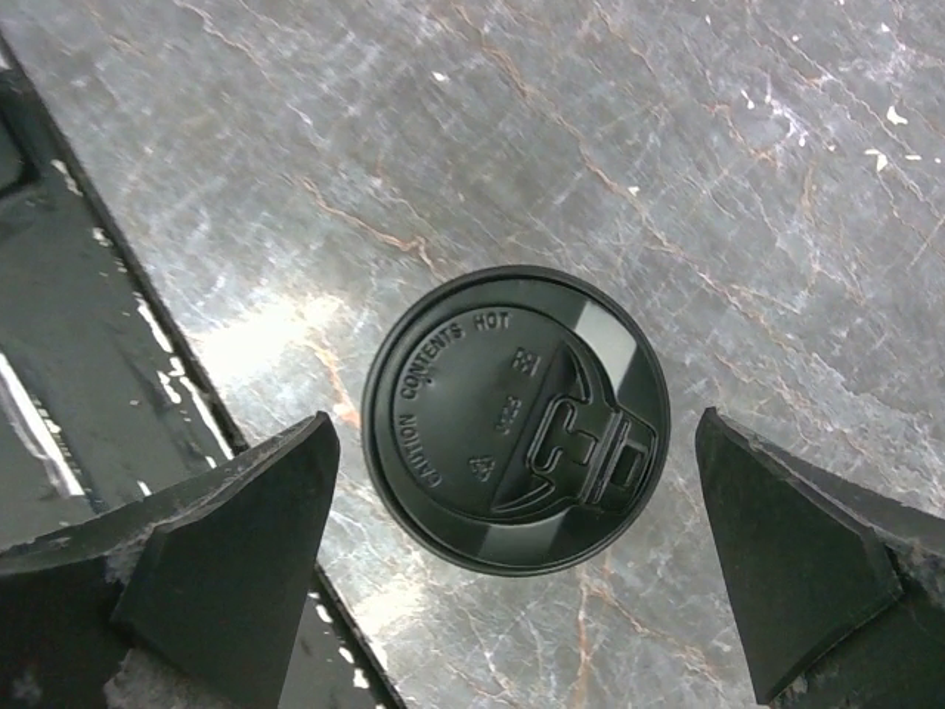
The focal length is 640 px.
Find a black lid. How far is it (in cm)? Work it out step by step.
Pixel: (514, 420)
Opposite edges: (516, 266), (516, 575)
Size in pixels = 575 - 266 = 309 px
Actual size ≈ 8.6 cm
Depth = focal length × actual size / size in pixels = 640 × 8.6 / 309 = 17.8 cm
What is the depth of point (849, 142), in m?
0.317
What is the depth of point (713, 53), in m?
0.314
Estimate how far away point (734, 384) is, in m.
0.304
